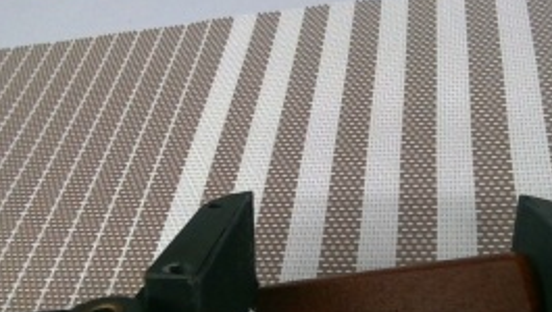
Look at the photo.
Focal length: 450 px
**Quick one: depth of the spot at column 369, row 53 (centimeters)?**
17.7 cm

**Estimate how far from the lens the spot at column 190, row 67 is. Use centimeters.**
20.6 cm

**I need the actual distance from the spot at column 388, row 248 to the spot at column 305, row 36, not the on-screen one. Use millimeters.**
104 mm

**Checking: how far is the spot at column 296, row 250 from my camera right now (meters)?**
0.136 m

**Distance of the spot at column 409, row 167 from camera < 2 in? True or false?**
false

